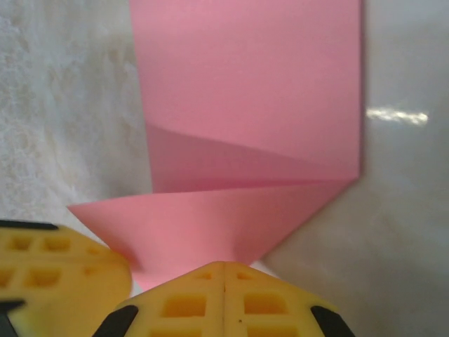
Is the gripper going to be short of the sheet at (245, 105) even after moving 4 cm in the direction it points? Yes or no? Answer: No
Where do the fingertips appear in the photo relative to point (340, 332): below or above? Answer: Above
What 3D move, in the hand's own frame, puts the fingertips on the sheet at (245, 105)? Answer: Right 0.7 cm, then up 5.2 cm, then forward 2.4 cm
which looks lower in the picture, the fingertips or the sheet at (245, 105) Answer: The fingertips
